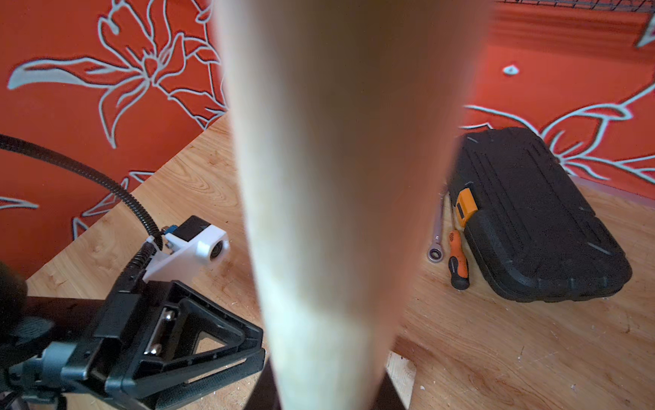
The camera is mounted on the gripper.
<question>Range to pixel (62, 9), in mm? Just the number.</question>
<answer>394</answer>
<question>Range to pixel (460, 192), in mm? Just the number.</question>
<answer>387</answer>
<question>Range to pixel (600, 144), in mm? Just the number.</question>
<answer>398</answer>
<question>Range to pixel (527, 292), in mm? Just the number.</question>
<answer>305</answer>
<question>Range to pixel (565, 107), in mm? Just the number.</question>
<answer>391</answer>
